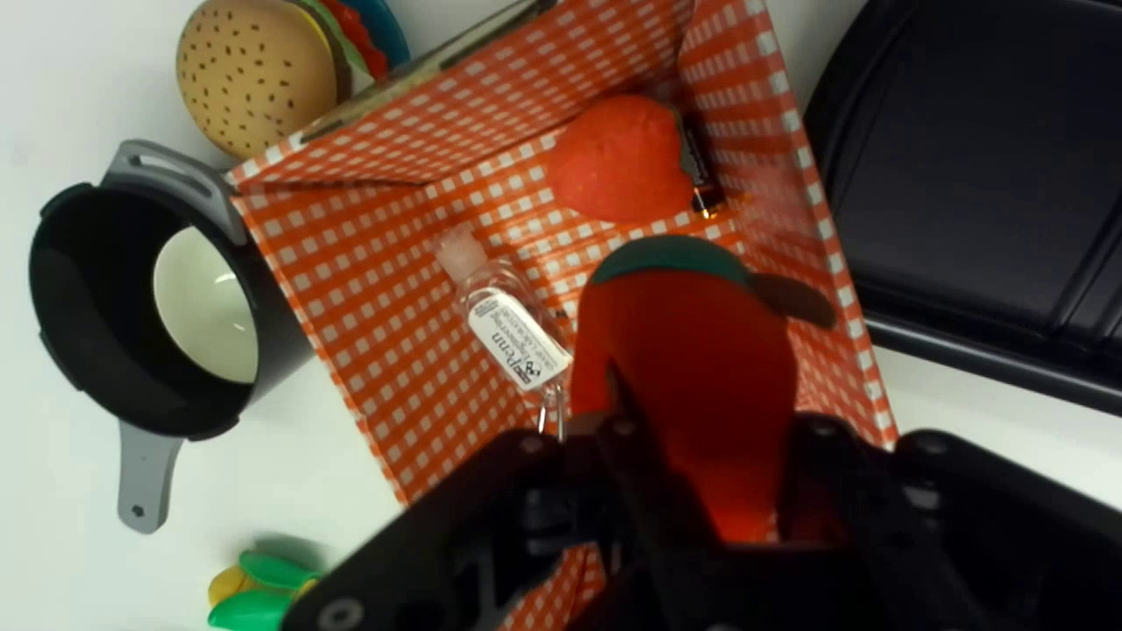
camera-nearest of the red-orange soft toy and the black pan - The red-orange soft toy
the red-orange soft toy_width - 5.0 centimeters
